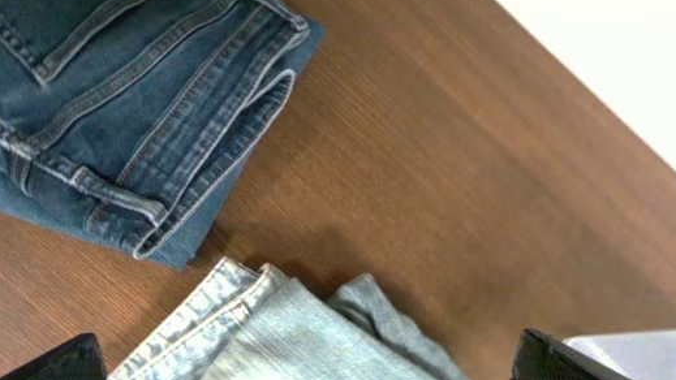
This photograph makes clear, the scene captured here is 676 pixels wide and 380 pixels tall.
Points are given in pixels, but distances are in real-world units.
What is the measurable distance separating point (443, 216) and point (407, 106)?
11.1cm

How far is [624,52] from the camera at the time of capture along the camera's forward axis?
0.458 meters

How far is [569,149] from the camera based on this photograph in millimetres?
466

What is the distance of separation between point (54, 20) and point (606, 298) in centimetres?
52.7

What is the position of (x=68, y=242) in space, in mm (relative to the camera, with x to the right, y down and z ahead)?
(-191, 37, 285)

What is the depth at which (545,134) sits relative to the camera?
46.1 cm

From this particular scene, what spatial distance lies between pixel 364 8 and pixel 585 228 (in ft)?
1.036

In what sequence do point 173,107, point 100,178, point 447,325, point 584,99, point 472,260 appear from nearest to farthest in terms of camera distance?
1. point 100,178
2. point 173,107
3. point 447,325
4. point 472,260
5. point 584,99

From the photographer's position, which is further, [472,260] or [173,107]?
[472,260]

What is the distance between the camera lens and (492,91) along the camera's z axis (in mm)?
454

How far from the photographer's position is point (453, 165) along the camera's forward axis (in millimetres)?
411

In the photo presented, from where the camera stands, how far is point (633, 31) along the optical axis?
0.440m

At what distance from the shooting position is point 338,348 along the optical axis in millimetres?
277

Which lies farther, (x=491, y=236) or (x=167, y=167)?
(x=491, y=236)

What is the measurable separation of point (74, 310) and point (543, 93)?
0.490 metres

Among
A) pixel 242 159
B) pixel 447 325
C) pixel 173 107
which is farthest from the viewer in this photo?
pixel 447 325

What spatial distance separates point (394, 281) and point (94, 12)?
303mm

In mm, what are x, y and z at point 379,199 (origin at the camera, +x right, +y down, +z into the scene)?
(36, 9, 375)

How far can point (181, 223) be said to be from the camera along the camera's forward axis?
0.268 meters

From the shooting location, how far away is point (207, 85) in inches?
11.37

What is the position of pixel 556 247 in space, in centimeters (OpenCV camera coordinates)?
(21.3, 5.7, 42.4)

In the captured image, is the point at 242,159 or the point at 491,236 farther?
the point at 491,236

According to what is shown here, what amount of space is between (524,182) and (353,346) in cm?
25.9
